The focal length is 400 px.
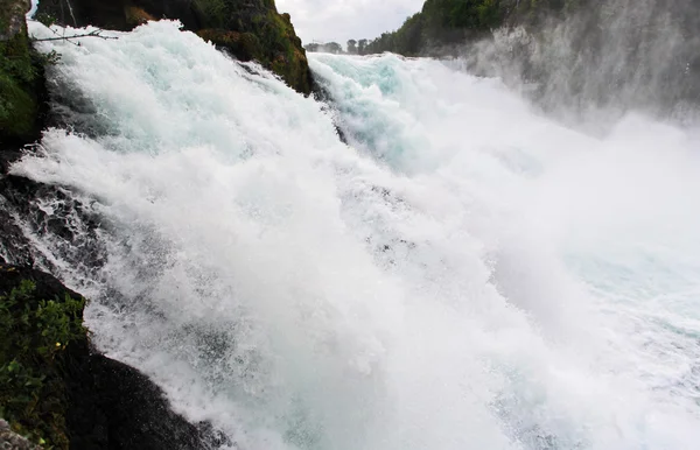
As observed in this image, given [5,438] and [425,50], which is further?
[425,50]

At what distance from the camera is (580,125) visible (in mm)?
22094

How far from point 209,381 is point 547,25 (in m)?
27.5

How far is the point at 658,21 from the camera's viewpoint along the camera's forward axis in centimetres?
1950

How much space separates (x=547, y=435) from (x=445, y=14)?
3421 cm

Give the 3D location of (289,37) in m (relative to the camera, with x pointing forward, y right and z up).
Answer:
(14.67, -2.19, 6.83)

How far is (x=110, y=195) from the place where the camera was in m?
4.87

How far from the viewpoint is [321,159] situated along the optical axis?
8.55 m

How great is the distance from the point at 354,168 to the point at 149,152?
4024 millimetres

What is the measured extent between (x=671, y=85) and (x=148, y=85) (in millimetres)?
23445

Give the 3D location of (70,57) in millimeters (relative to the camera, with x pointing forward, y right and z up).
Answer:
(6383, -4435, 2657)

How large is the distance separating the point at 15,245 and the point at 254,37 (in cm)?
1064

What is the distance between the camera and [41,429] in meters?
2.60

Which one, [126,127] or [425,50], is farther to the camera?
[425,50]

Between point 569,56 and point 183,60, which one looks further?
point 569,56

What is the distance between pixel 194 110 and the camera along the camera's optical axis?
720 cm

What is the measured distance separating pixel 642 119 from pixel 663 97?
1269 mm

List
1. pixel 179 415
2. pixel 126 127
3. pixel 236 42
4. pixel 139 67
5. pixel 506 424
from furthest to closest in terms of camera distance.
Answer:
pixel 236 42 > pixel 139 67 > pixel 126 127 > pixel 506 424 > pixel 179 415

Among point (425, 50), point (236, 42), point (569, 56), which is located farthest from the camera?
point (425, 50)

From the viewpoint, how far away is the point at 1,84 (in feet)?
16.9

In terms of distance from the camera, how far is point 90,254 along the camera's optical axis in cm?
443

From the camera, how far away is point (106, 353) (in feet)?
12.9

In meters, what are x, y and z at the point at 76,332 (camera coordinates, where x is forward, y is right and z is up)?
(3.41, -2.32, -0.92)
